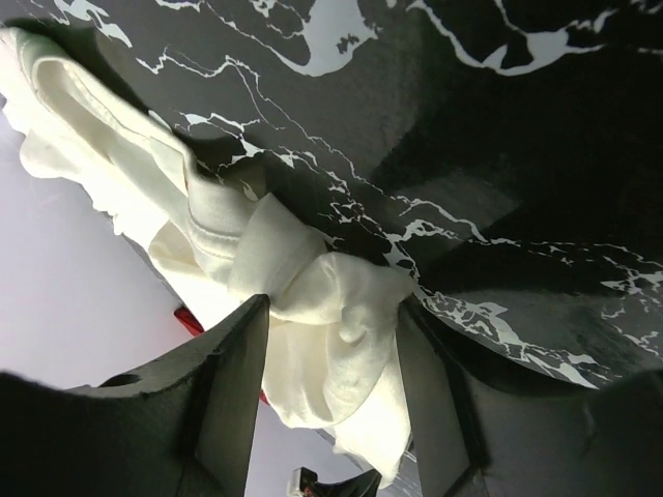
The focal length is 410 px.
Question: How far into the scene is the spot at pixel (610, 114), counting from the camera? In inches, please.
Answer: 2.5 inches

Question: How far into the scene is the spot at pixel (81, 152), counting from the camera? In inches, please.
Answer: 13.9 inches

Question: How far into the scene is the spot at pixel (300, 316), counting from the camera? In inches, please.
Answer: 6.0 inches

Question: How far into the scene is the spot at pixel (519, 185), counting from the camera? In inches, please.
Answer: 3.3 inches

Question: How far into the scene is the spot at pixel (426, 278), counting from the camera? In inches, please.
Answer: 5.3 inches

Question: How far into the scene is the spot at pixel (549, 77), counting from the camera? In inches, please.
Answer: 2.5 inches

